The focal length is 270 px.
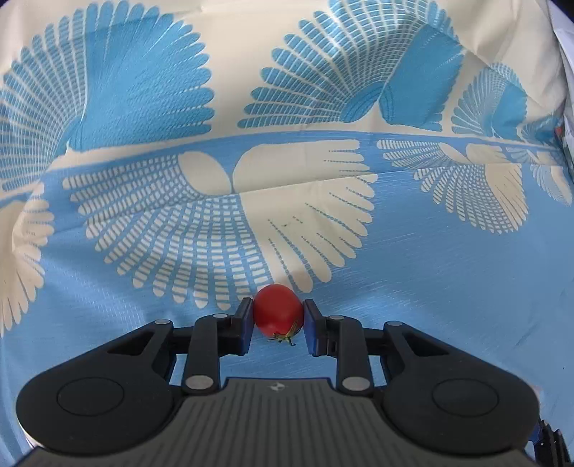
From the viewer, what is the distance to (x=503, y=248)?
0.522ft

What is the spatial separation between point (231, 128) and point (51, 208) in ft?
0.503

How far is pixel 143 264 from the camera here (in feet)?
0.449

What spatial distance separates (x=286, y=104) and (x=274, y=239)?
0.116 meters

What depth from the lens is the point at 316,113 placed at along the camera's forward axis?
0.202 meters

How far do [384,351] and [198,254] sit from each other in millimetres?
106

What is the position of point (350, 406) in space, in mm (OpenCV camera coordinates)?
(16, 38, 51)

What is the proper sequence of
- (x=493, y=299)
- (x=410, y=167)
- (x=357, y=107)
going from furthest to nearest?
1. (x=357, y=107)
2. (x=410, y=167)
3. (x=493, y=299)

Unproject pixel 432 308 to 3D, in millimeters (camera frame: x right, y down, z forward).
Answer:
(90, 40, 135)

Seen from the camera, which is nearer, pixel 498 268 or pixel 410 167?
pixel 498 268

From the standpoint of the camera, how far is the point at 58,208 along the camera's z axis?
14.5cm

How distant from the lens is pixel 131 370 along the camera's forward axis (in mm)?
58

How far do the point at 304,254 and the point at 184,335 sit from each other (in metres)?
0.080

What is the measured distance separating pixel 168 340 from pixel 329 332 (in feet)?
0.201

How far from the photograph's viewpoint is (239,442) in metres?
0.040

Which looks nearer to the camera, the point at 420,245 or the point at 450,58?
the point at 420,245

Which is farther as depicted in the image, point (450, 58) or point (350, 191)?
point (450, 58)

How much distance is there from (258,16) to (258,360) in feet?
0.681

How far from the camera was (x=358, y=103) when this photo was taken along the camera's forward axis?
0.217m

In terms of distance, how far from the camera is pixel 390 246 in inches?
6.00

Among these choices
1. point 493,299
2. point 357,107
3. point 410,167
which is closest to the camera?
point 493,299

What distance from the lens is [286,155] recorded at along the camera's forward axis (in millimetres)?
182

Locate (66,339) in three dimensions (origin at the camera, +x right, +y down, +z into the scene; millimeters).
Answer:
(-128, 59, 113)
